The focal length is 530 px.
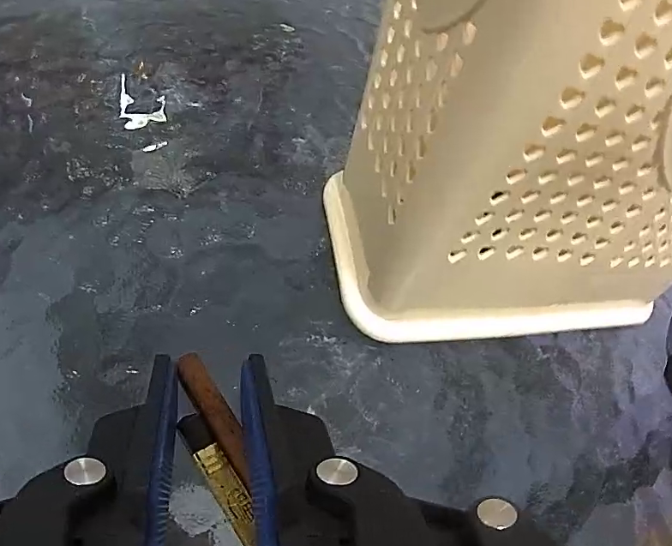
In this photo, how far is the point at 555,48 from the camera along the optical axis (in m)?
0.07

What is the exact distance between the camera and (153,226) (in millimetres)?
154

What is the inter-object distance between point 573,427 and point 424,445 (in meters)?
0.06

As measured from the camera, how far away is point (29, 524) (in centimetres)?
5.8

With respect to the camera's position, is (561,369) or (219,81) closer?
(561,369)

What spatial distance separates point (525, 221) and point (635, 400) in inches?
3.96

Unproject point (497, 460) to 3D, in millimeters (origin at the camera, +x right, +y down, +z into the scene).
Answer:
(49, 53, 141)

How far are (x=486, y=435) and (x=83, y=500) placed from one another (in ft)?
0.37

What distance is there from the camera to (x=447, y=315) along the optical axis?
152mm

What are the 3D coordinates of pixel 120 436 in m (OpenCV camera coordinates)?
(-0.037, 0.030, 0.085)

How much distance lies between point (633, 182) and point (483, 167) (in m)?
0.04

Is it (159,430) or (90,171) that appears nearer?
(159,430)

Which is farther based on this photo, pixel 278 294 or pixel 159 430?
pixel 278 294

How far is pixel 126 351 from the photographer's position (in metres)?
0.13

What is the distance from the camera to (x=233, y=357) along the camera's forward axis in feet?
0.45

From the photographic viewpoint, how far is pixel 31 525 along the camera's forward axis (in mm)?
57

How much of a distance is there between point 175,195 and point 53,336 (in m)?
0.06

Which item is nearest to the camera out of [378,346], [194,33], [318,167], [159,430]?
[159,430]

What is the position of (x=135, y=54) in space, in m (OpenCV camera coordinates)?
(-0.083, -0.094, 0.200)

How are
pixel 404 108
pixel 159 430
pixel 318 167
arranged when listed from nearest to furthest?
pixel 159 430
pixel 404 108
pixel 318 167

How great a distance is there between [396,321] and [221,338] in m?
0.05

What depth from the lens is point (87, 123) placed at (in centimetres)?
17.1

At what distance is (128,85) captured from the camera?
0.19m
